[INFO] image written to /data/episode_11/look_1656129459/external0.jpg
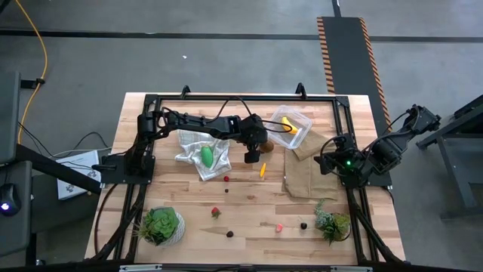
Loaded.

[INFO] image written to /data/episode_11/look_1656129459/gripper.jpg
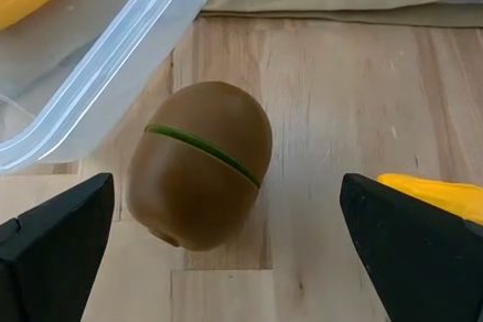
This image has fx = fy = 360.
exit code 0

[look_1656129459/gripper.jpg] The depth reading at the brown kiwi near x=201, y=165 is 0.124 m.
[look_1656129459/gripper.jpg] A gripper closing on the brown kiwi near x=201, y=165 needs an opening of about 0.049 m.
